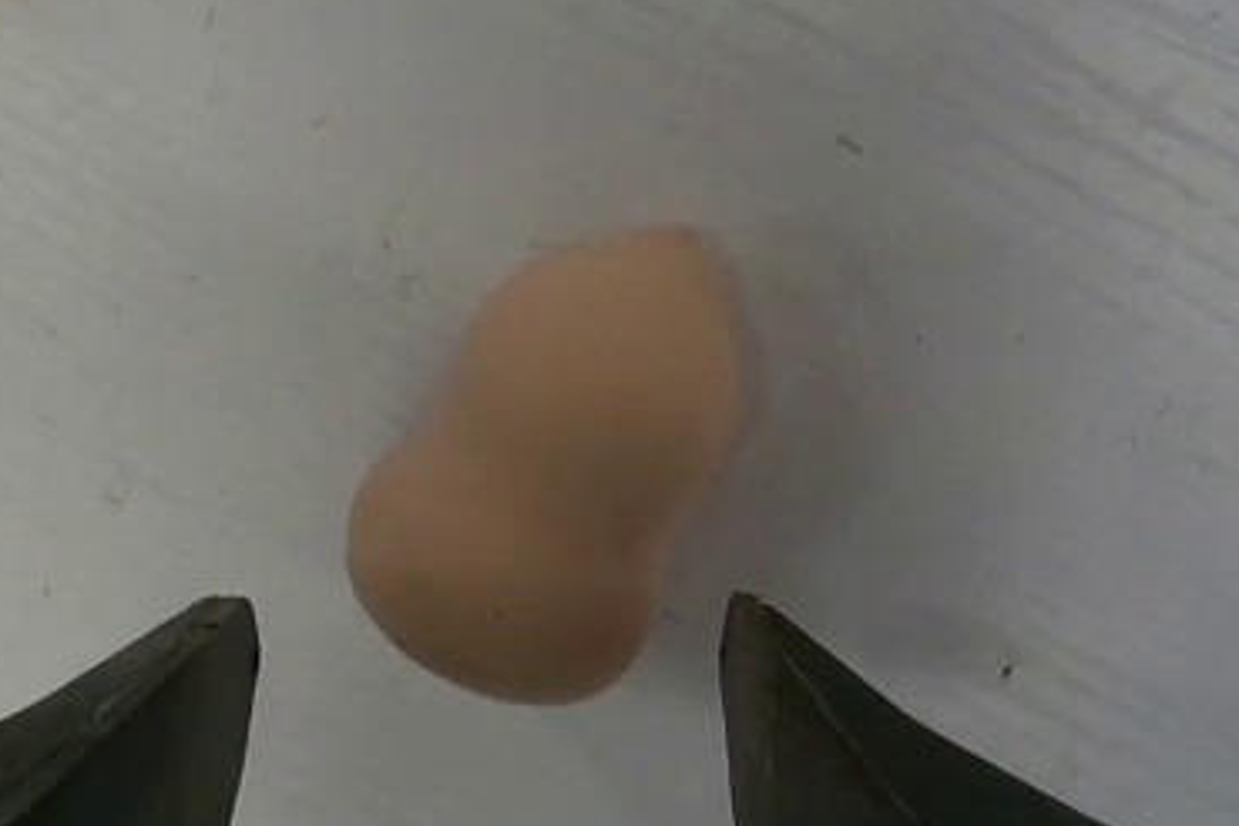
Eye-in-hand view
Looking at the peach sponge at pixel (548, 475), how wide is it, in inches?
roughly 1.2 inches

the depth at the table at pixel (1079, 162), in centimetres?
roughly 14.7 centimetres

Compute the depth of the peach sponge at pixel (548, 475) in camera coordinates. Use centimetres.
roughly 14.3 centimetres

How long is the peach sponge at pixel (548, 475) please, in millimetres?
roughly 57 millimetres

